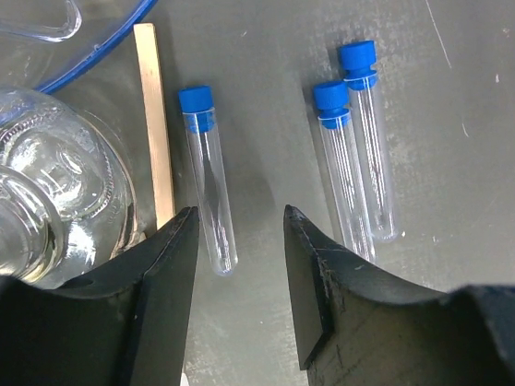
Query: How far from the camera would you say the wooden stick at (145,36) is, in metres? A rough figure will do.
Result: Approximately 0.13 m.
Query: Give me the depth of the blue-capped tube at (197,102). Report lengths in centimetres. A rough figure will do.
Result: 14 cm or so.
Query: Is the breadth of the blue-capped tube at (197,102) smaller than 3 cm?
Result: Yes.
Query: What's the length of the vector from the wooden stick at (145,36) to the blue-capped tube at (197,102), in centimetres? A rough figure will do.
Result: Close to 3 cm.
